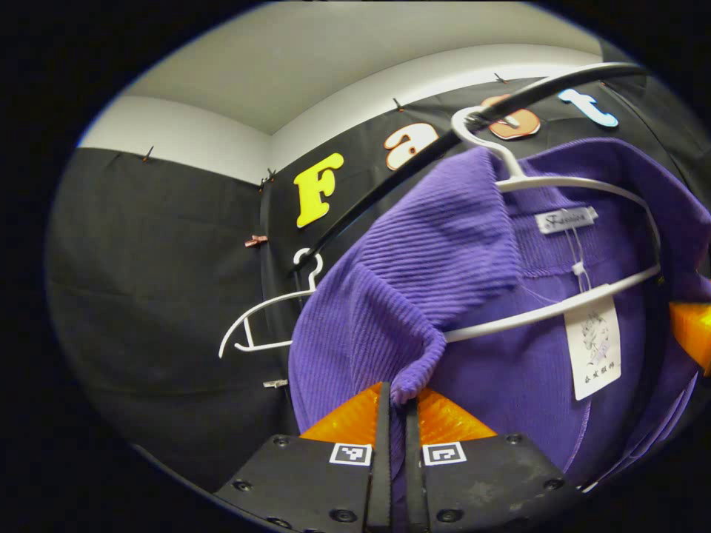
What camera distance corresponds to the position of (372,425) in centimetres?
8.2

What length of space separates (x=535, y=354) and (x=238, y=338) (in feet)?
3.305

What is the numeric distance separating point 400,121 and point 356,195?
0.438 m

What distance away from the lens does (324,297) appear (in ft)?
0.527

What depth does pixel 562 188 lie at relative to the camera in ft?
0.405

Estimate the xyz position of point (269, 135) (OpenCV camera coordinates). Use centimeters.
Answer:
(-89.2, -141.9, 186.8)

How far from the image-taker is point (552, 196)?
0.414 feet

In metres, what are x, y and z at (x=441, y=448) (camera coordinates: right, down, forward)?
(0.027, 0.074, 0.056)

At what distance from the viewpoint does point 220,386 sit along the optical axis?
700mm

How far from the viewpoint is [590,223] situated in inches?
4.23

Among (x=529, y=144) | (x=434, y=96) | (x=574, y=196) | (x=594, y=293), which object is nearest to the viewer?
(x=594, y=293)

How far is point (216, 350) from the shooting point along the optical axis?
0.771 m

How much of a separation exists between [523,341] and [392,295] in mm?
98

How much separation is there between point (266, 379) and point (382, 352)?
3.179 feet

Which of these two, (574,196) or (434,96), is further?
(434,96)

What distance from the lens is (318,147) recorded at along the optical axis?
1077 mm

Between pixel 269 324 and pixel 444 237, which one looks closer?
pixel 444 237

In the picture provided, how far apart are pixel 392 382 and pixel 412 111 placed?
1114mm

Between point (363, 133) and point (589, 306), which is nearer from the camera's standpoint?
point (589, 306)

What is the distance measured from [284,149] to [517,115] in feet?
5.514

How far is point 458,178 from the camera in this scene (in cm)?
12.2

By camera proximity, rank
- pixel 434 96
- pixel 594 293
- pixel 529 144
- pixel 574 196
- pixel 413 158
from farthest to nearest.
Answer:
pixel 434 96 → pixel 529 144 → pixel 413 158 → pixel 574 196 → pixel 594 293

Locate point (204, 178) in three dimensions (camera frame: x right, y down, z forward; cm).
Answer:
(-83.7, -53.1, 100.2)
